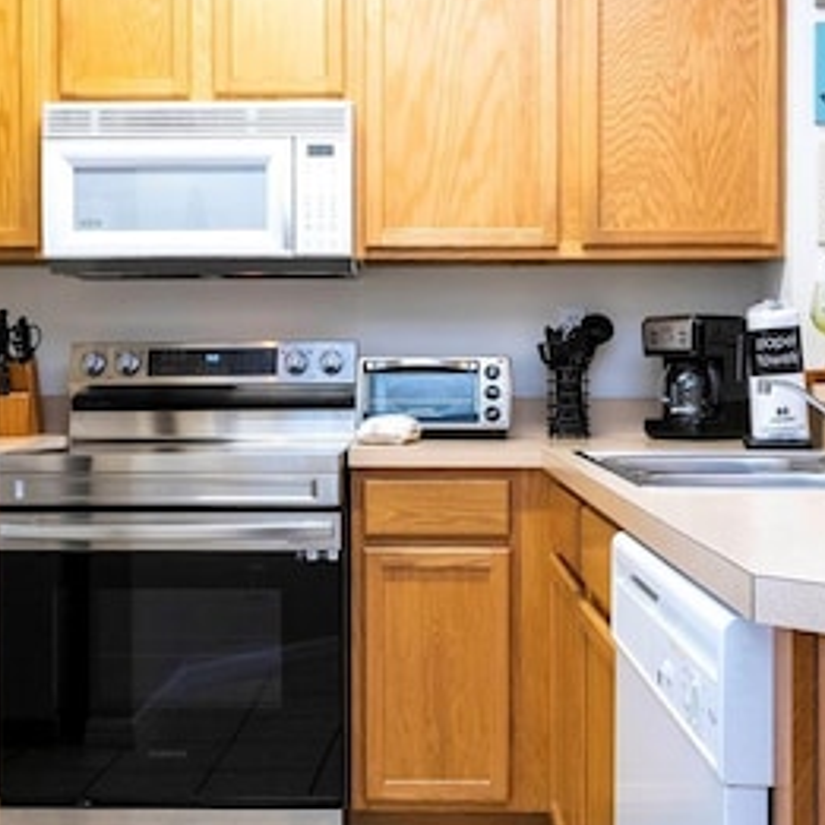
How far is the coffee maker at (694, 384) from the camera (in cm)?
295.5
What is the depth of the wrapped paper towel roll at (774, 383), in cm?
268.9
